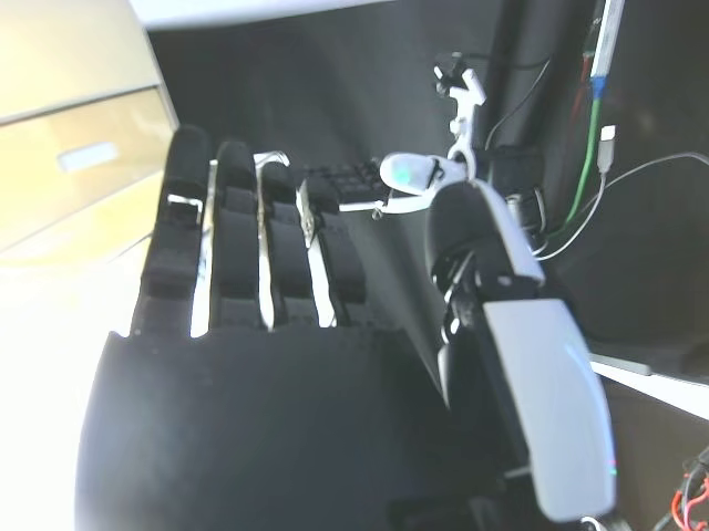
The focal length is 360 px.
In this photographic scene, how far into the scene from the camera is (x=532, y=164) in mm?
429

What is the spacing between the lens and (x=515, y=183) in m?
0.426

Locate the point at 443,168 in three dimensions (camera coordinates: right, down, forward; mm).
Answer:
(91, -122, 369)

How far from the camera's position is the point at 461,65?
0.352m

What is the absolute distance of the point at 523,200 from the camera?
0.446m

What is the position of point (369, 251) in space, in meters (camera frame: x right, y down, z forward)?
(0.032, -0.083, 0.881)

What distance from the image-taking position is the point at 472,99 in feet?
1.194

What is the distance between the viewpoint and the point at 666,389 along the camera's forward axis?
0.399m

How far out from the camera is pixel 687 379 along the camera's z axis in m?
0.378

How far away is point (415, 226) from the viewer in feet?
2.824

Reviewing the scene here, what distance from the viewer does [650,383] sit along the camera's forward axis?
416 millimetres
